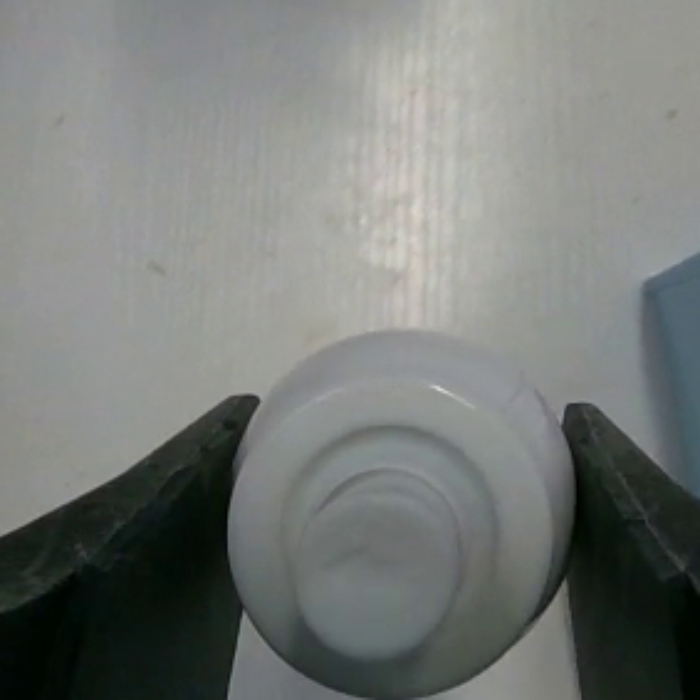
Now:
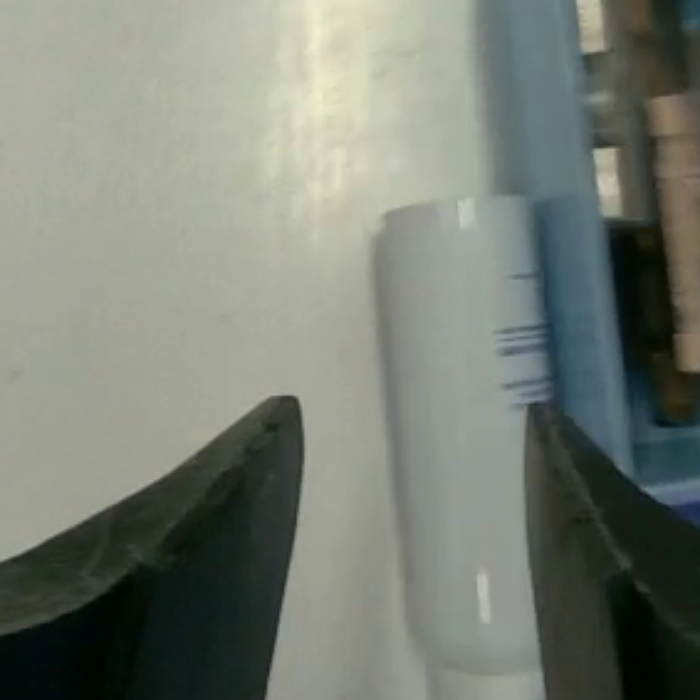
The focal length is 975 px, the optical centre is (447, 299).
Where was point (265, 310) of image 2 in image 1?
hidden
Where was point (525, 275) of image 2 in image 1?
out of view
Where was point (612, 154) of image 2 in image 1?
out of view
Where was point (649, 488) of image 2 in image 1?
on the gripper
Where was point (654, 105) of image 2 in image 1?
out of view
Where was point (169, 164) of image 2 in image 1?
hidden
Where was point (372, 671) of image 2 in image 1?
out of view
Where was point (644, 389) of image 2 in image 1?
out of view
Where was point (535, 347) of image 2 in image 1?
out of view
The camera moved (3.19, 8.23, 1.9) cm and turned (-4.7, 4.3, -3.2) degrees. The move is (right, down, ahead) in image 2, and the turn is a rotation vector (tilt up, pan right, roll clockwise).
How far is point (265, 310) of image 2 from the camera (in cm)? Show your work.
Match in image 1: hidden, so can't triangulate
Depth by eye ≈ 29.3 cm
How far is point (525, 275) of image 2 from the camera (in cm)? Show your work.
Match in image 1: out of view, so can't triangulate
Depth by eye ≈ 26.8 cm
